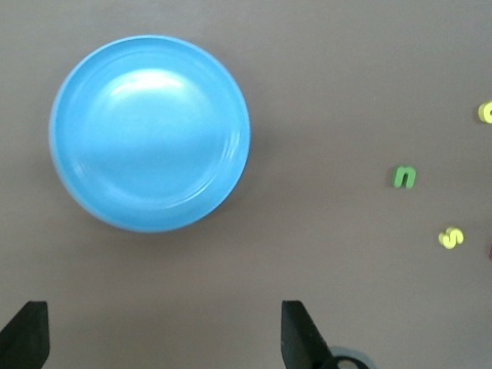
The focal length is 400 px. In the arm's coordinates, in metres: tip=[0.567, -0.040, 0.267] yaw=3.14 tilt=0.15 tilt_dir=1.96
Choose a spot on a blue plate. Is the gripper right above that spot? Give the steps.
Blue plate: at (151, 131)
Going straight down, the gripper lands at: (166, 162)
Offset right in the picture ≈ -0.015 m
Offset up in the picture ≈ 0.033 m
Picture right, in the arm's axes = (cos(yaw), sin(yaw)) = (cos(3.14), sin(3.14)) = (-1.000, 0.002)
Picture up, in the arm's axes = (-sin(yaw), cos(yaw)) = (-0.002, -1.000)
Move = offset right × picture right + offset up × picture up = -0.015 × (-1.000, 0.002) + 0.033 × (-0.002, -1.000) = (0.015, -0.033) m
Goal = tip + move = (0.567, -0.040) + (0.015, -0.033) = (0.582, -0.073) m
Length of the move = √(0.015² + (-0.033)²) = 0.036 m
Lined up (within 0.02 m)? 0.036 ≥ 0.02, so no
